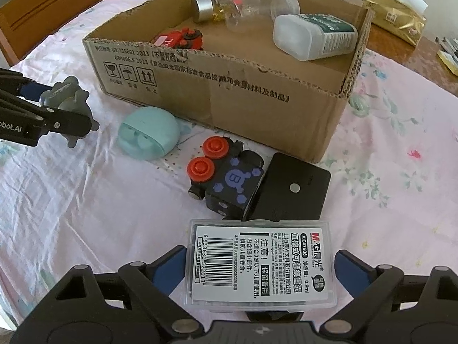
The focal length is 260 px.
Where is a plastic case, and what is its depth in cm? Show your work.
Position in the image: (260, 265)
Endpoints: (260, 219), (260, 311)
Size in the image = 311 - 219 = 92 px
Physical size: about 4.9 cm
Depth = focal length * physical size / size in the image = 260 * 4.9 / 92 = 13.8 cm
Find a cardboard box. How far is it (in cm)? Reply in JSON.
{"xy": [243, 86], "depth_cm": 16.8}
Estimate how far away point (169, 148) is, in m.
0.20
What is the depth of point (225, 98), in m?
0.18
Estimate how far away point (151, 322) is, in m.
0.06
